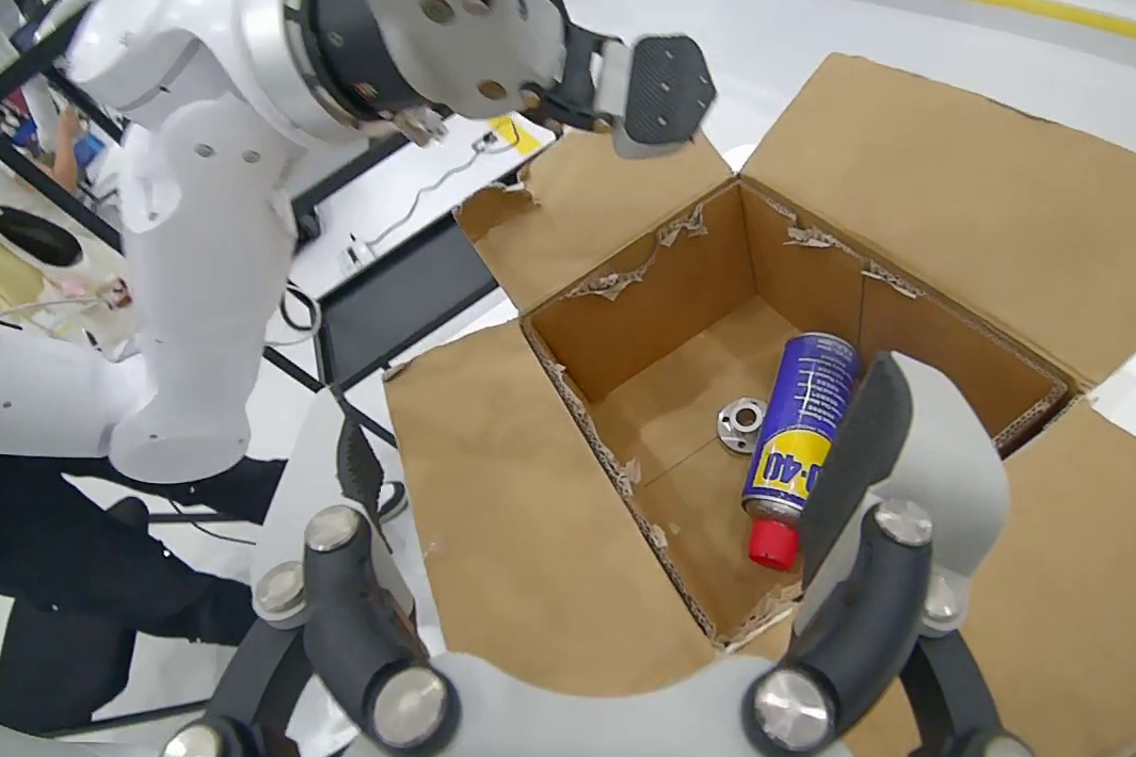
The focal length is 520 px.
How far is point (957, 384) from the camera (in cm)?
34.9
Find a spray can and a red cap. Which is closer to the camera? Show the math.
Spray can: pixel (819, 368), depth: about 42.7 cm
Red cap: pixel (771, 540), depth: about 37.5 cm
Depths: 37.5 < 42.7
Closer to the camera: red cap
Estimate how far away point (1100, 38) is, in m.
1.49
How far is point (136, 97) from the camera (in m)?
0.21
